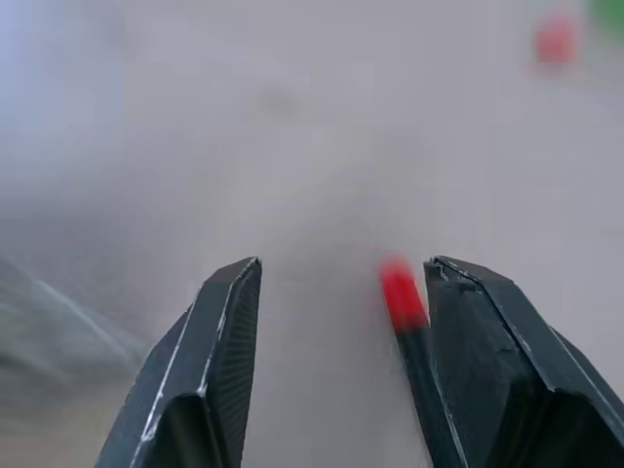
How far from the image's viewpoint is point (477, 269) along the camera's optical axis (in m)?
0.082

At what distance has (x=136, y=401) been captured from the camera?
2.30 inches

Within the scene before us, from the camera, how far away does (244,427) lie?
7.4cm

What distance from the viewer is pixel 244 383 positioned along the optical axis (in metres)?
0.075

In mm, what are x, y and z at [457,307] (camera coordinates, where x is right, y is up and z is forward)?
(30, -15, 78)

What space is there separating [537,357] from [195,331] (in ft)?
0.181

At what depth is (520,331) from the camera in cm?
6.3

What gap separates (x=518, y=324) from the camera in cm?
6.4

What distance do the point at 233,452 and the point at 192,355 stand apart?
0.067ft

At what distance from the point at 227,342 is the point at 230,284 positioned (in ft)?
0.044

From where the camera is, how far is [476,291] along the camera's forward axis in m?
0.073

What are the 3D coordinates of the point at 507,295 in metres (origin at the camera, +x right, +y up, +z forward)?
(0.036, -0.011, 0.070)

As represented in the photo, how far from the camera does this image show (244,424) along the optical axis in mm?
74

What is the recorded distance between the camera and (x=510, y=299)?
0.225ft

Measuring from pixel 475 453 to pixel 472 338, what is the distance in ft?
0.066

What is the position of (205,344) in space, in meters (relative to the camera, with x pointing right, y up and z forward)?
(-0.017, -0.018, 0.062)
